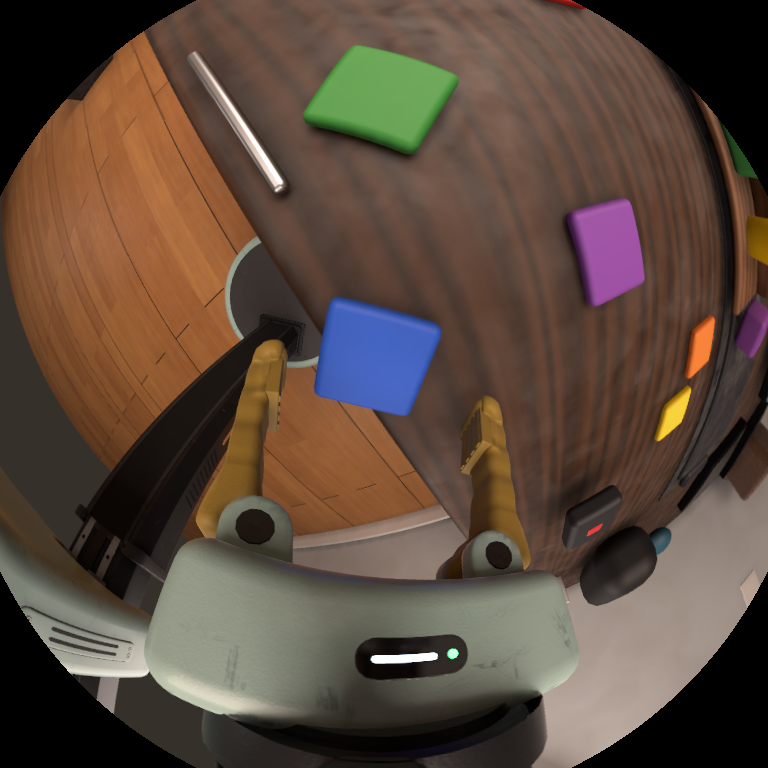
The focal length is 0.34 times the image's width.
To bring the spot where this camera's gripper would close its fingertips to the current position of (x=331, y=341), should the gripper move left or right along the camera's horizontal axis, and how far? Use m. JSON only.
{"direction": "left", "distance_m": 0.025}

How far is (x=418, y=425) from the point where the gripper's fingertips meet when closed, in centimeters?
5.0

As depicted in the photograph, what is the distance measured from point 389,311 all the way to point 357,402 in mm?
55

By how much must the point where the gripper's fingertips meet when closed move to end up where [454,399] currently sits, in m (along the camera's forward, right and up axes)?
(0.025, 0.047, -0.006)

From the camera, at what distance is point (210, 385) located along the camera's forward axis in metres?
0.371

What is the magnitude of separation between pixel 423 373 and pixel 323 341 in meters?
0.056

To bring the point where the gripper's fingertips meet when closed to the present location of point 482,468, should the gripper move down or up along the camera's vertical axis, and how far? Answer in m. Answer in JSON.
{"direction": "down", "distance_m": 0.032}

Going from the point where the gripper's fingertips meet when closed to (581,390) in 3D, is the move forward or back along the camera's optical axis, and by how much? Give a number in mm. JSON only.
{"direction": "forward", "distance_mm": 21}

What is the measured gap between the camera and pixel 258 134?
3.07 inches

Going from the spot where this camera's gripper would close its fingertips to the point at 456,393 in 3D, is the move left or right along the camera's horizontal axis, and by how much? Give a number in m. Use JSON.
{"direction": "right", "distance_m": 0.047}

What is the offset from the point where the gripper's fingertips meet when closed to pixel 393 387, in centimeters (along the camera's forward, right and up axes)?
(0.6, 0.7, 0.2)

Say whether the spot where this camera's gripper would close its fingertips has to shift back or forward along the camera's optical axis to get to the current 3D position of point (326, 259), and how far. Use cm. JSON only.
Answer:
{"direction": "back", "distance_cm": 1.8}

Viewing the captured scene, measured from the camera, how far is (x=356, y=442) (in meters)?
1.175

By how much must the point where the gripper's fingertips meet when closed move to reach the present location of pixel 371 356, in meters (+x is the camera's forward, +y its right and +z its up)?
(-0.003, -0.005, 0.018)

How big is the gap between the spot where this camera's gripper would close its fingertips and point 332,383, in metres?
0.028

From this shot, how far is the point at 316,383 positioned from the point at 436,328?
0.072 m

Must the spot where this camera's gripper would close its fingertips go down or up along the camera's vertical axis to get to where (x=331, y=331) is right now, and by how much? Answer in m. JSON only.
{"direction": "up", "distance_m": 0.030}

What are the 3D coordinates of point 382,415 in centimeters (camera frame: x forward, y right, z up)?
(16.9, -0.1, -2.1)

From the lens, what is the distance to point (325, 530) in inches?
65.01

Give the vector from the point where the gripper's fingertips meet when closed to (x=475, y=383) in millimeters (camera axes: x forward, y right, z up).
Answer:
(18, 59, 4)
